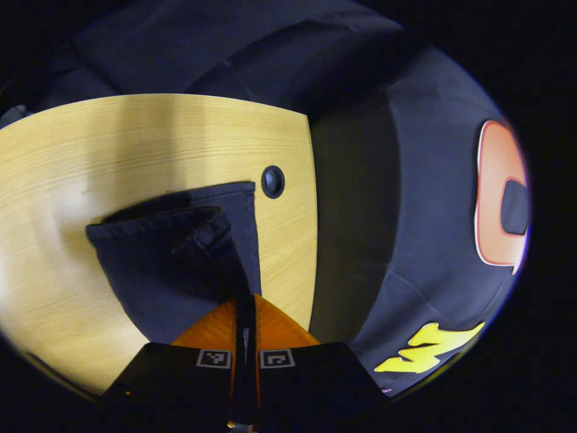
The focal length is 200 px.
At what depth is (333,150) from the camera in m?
0.352

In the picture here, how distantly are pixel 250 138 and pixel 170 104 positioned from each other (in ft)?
0.430

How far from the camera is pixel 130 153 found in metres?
0.133

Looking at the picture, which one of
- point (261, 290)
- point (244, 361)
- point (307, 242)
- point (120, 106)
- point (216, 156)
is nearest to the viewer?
point (244, 361)

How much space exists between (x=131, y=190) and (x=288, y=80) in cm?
41.3

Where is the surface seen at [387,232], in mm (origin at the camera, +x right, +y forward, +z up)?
(178, 308, -30)

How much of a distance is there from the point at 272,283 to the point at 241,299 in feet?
0.790

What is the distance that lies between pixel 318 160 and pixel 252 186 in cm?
19.3

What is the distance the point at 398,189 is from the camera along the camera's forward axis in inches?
10.67

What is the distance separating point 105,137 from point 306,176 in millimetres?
356

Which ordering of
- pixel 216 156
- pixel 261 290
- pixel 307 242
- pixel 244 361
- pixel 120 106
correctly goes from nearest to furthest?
pixel 244 361, pixel 120 106, pixel 216 156, pixel 261 290, pixel 307 242

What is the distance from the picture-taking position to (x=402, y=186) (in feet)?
0.865

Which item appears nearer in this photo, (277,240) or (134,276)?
(134,276)

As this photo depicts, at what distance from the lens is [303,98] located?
0.346m

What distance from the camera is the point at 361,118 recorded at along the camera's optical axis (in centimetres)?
27.6

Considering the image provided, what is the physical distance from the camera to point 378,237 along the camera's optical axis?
32.8 centimetres

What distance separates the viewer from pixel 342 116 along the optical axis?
12.00 inches

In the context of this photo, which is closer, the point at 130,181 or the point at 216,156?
the point at 130,181

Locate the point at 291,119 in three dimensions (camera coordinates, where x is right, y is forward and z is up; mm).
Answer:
(14, 334, 214)

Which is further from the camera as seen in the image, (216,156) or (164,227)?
(216,156)

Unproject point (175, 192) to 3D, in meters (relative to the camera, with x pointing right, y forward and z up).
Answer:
(-0.123, 0.183, 0.031)

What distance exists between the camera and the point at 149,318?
0.151 m

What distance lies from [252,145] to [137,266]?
0.779ft
